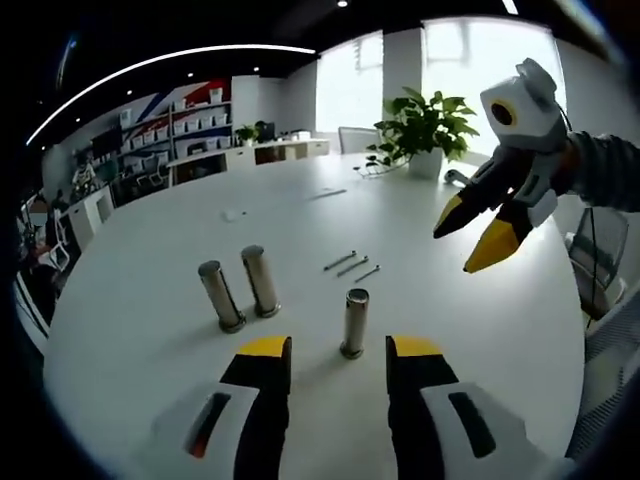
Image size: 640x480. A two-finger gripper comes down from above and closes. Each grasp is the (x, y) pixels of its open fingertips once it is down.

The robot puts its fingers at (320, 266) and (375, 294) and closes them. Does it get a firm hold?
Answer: No

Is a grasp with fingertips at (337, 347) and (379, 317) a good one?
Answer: Yes

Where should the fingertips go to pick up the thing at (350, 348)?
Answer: [[332, 313], [378, 339]]

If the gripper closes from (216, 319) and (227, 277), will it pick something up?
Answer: Yes

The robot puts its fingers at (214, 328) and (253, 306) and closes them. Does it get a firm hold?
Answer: No

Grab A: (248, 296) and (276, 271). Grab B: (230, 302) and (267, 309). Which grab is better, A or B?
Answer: A

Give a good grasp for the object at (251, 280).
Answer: [[238, 274], [283, 288]]

